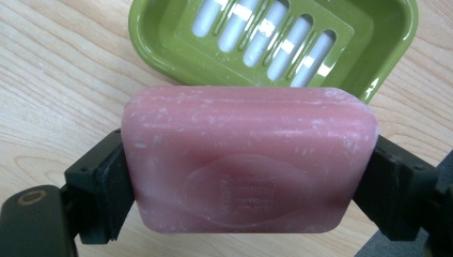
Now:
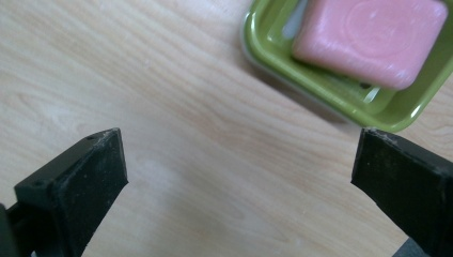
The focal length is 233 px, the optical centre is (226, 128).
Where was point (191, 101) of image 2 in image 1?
[100, 109]
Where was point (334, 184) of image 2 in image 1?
hidden
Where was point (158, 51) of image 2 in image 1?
[53, 53]
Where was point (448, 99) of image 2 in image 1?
[396, 104]
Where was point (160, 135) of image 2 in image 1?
[69, 148]
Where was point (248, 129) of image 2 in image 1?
hidden
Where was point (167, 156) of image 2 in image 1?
hidden
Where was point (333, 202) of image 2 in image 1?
hidden
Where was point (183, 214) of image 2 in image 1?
hidden
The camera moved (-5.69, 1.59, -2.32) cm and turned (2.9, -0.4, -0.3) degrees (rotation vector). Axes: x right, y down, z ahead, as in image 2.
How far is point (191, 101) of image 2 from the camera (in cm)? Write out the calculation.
In image 1: (100, 109)
Lens distortion: small
With the camera's turn undone = (100, 109) rotated by (-2.9, 0.4, 0.3) degrees = (103, 120)
Shift in x = 103 - 191 = -88 px
Pixels from centre = 103 - 226 = -123 px
Depth = (focal length * move right - pixels from centre * move ahead) / shift = (233 * (-5.69) - (-123) * (-2.32)) / (-88) = (-1325.77 - 285.36) / (-88) = -1611.13 / (-88) = 18.3 cm
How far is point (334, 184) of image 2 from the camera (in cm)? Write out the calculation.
In image 1: hidden, so can't triangulate
Depth ~ 20.1 cm
